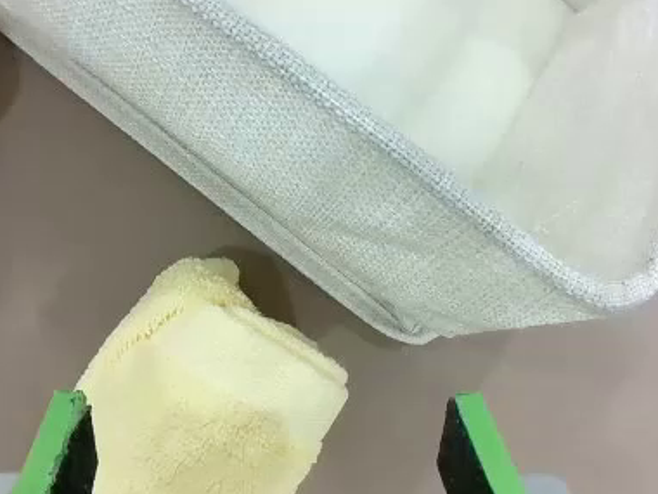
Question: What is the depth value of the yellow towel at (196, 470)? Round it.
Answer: Approximately 17 cm.

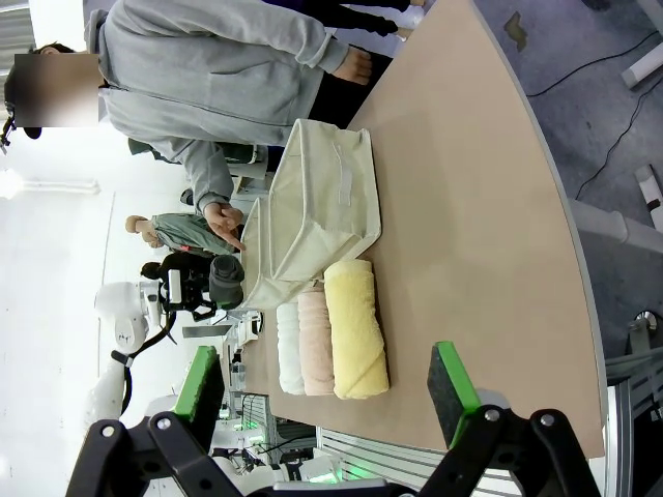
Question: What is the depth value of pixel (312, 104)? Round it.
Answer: Approximately 81 cm.

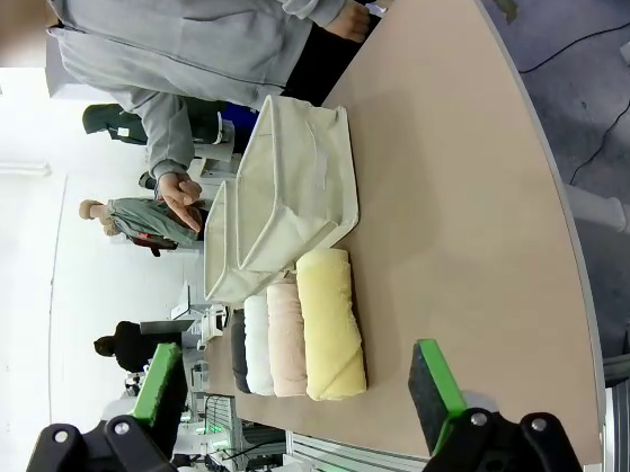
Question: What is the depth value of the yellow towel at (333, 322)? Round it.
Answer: Approximately 54 cm.

